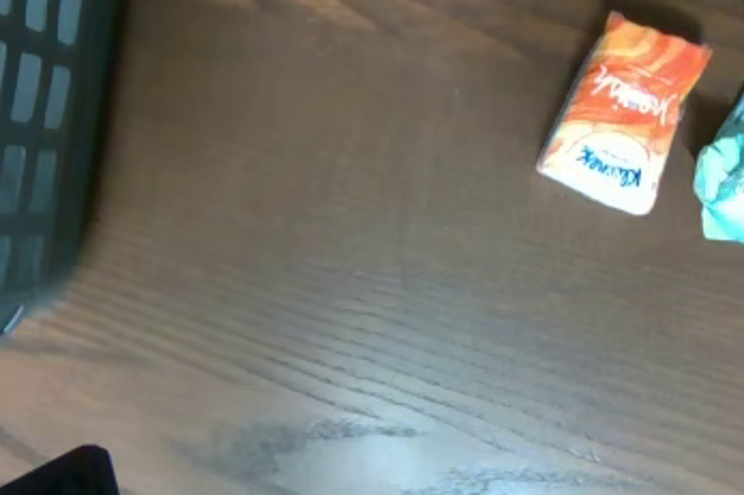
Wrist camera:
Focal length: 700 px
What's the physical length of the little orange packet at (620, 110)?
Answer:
It's 3 in long.
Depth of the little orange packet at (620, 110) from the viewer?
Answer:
Its depth is about 11 in.
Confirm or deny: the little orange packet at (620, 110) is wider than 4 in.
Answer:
No.
